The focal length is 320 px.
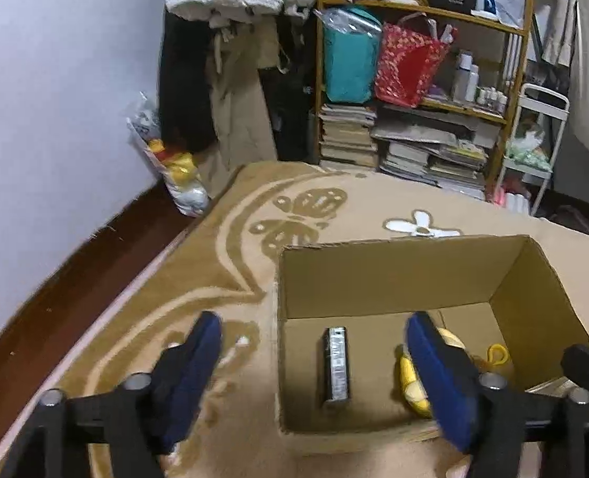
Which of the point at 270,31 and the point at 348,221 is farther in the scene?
the point at 270,31

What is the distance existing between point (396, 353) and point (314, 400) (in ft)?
0.303

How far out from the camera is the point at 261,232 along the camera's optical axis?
1.507 feet

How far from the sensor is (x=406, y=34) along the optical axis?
76.2 centimetres

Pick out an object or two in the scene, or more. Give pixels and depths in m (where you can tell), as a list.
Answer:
- open cardboard box (386, 281): 0.279 m
- yellow plush toy (411, 386)
- dark flat pack (336, 371): 0.229 m

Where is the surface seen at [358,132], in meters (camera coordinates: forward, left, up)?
(1.066, -0.220, 0.369)

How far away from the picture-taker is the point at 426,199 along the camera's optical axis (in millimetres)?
500

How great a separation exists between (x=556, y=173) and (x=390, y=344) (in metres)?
1.376

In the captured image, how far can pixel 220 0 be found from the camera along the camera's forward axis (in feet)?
1.919

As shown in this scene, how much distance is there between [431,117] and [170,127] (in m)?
0.884

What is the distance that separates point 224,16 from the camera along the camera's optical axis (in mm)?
741

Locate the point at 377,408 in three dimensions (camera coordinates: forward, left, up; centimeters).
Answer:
(25.3, -7.1, -15.1)

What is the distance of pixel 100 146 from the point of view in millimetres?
911

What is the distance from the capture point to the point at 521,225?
447 millimetres

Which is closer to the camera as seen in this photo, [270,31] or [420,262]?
[420,262]

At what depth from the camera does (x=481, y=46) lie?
90.0 cm

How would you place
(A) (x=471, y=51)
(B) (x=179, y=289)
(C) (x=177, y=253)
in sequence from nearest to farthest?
1. (B) (x=179, y=289)
2. (C) (x=177, y=253)
3. (A) (x=471, y=51)

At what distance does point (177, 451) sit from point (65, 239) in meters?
0.948
